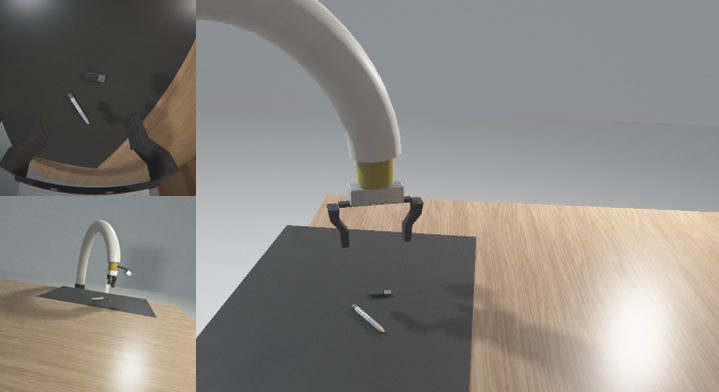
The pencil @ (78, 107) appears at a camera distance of 0.222 meters.
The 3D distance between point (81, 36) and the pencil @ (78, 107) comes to 0.132 meters.
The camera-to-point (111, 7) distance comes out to 0.126 meters.
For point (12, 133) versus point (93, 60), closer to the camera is point (93, 60).
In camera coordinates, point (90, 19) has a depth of 0.137 meters.
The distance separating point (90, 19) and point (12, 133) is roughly 0.394 meters.
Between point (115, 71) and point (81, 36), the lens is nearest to point (81, 36).
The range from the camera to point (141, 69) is 0.185 meters.
